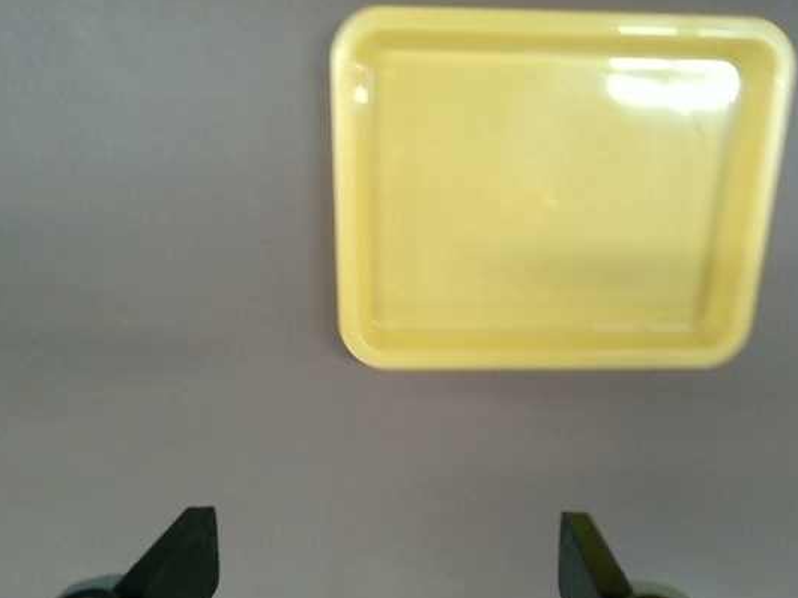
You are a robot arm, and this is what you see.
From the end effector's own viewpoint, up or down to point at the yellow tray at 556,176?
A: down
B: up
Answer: B
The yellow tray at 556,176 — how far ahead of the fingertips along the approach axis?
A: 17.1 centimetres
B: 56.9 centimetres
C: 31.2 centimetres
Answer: C
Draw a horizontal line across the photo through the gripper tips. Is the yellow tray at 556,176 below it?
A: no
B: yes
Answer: A
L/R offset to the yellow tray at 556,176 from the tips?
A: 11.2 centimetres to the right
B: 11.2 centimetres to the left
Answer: A
